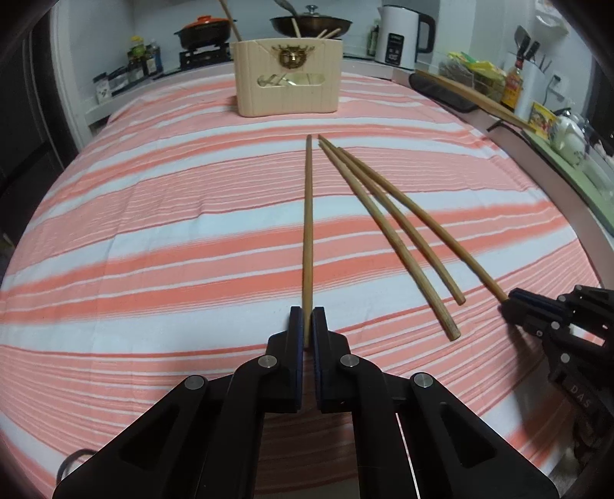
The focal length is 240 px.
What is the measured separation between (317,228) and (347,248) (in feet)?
0.09

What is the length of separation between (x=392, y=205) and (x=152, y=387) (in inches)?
8.32

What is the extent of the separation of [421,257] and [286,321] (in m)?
0.10

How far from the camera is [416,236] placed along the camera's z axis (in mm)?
163

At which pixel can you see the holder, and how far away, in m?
(288, 76), 0.268 m

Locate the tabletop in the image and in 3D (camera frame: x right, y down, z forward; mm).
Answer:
[154, 230], at (-123, -19, 165)

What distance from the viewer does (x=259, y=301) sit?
0.434ft

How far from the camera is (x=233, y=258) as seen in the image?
15.0cm

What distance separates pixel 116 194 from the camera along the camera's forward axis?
0.647 ft

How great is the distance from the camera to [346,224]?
0.17m

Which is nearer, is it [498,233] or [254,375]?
[254,375]

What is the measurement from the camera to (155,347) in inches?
4.32

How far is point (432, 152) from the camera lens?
0.26 m

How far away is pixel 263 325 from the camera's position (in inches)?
4.84

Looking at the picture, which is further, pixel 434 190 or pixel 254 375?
pixel 434 190

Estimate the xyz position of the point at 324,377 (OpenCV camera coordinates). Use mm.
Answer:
(6, 41, 71)

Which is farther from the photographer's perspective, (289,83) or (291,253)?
(289,83)

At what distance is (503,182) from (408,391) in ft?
1.10

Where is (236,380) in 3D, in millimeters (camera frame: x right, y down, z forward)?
(-22, 41, 67)
